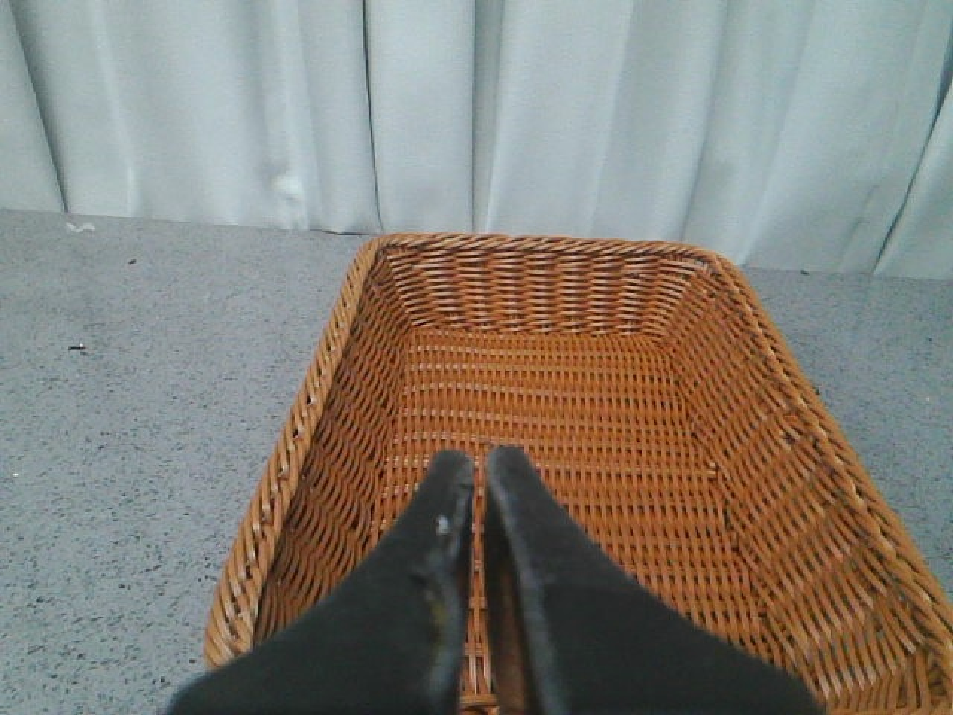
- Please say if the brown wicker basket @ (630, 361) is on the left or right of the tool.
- Right
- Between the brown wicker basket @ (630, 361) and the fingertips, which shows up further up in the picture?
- The brown wicker basket @ (630, 361)
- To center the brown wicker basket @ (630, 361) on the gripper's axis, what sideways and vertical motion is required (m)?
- Right: 0.103 m, then down: 0.112 m
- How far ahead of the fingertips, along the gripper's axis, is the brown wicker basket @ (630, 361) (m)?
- ~0.333 m
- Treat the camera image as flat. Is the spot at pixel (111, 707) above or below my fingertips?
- Below
